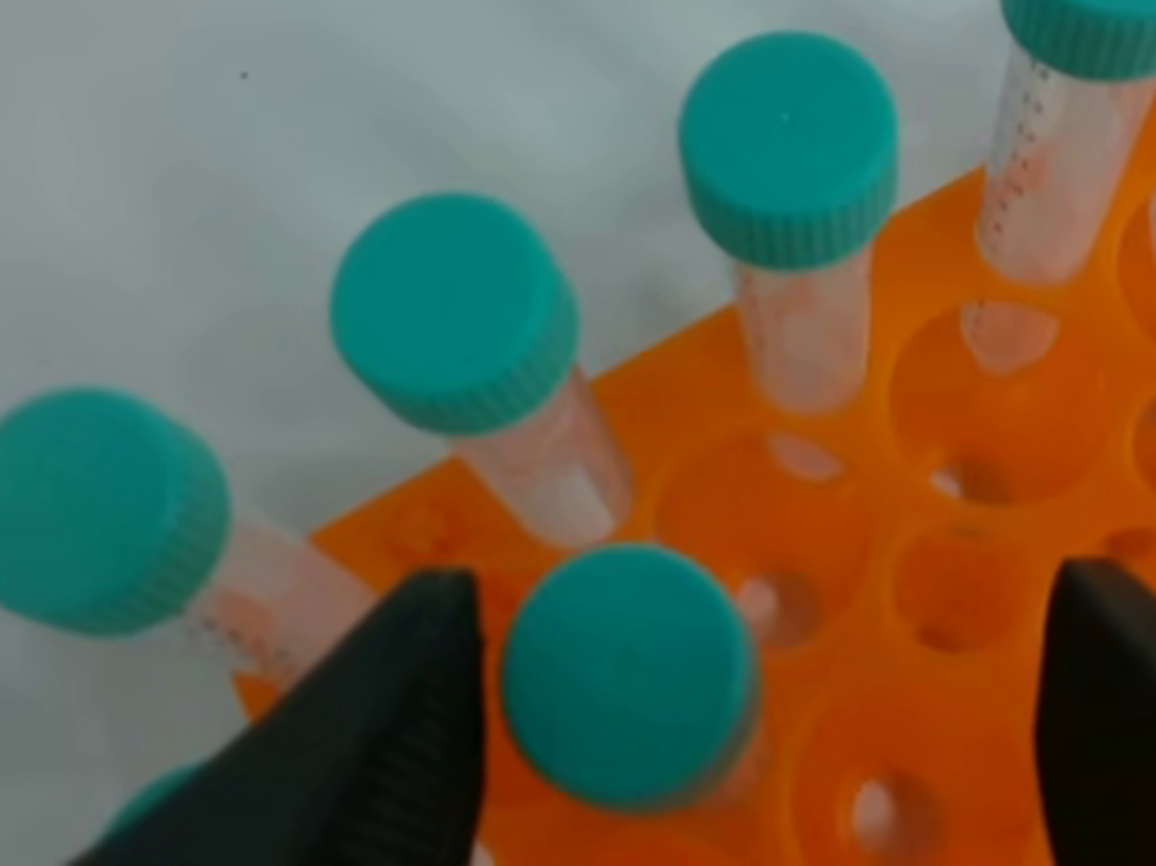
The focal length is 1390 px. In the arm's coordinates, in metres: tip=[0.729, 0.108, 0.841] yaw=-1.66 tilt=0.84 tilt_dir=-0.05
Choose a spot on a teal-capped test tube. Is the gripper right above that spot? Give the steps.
Teal-capped test tube: pixel (623, 671)
Where the gripper would land: (766, 662)
Offset right in the picture ≈ -0.011 m
Offset up in the picture ≈ -0.004 m
Picture right, in the arm's axes = (cos(yaw), sin(yaw)) = (cos(-1.66), sin(-1.66)) = (-0.089, -0.996)
Picture up, in the arm's axes = (-sin(yaw), cos(yaw)) = (0.996, -0.089)
Move = offset right × picture right + offset up × picture up = -0.011 × (-0.089, -0.996) + (-0.004) × (0.996, -0.089) = (-0.003, 0.011) m
New position = tip + move = (0.729, 0.108) + (-0.003, 0.011) = (0.726, 0.119) m
Length of the move = √((-0.003)² + 0.011²) = 0.011 m
Lined up (within 0.02 m)? 0.011 < 0.02, so yes
